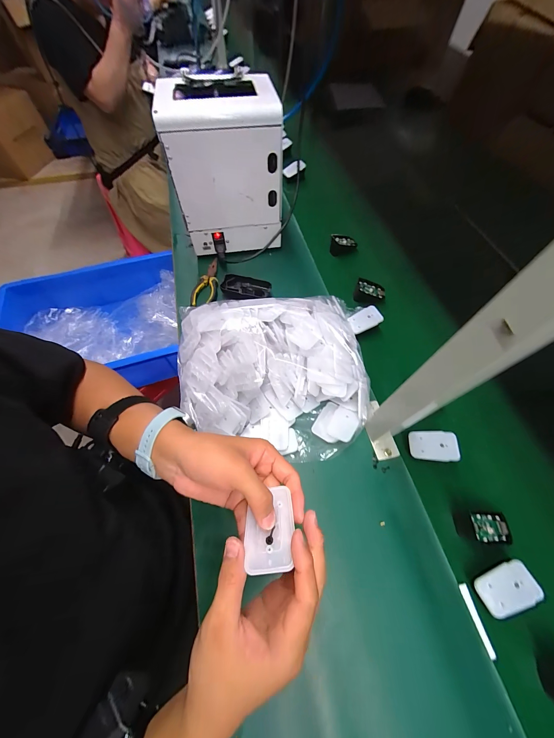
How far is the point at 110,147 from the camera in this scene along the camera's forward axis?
3.636 feet

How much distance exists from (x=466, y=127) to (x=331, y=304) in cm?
145.9

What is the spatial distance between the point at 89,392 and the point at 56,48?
52.39 inches

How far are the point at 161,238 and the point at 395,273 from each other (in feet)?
5.245

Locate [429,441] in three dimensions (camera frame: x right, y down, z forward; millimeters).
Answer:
(248, 118, 424)

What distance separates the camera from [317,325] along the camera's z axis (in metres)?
0.475

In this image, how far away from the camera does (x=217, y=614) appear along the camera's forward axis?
7.83 inches

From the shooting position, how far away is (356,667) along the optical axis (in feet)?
1.076

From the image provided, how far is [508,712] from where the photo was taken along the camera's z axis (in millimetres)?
304

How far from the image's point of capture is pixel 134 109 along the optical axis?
1.070 metres

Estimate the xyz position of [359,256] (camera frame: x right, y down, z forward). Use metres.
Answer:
(0.639, -0.873, 2.015)

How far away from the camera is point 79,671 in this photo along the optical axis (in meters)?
0.198

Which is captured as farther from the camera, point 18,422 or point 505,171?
point 505,171

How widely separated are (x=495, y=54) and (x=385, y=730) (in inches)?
76.48

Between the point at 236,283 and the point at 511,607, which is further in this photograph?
the point at 236,283

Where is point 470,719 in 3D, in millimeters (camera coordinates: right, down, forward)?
(225, 409, 304)

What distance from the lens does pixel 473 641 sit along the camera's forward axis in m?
0.335

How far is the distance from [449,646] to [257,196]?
805 mm

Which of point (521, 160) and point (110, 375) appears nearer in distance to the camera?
point (110, 375)

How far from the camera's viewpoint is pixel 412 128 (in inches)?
46.99

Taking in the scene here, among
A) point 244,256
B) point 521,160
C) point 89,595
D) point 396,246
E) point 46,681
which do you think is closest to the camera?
point 46,681

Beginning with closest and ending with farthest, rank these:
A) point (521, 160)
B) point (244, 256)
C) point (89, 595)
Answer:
point (89, 595) → point (244, 256) → point (521, 160)

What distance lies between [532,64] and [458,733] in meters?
1.838
